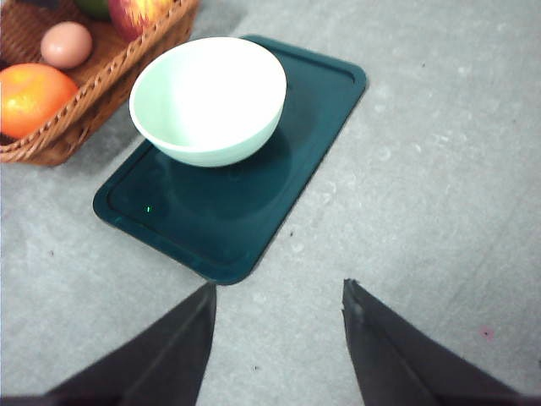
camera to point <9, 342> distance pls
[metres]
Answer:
0.292 metres
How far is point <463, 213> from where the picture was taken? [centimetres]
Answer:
31.7 centimetres
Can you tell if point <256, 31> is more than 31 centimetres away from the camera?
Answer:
Yes
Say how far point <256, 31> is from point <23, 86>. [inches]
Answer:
9.9 inches
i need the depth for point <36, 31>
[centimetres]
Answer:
44.2 centimetres
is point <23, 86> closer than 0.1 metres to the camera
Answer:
No
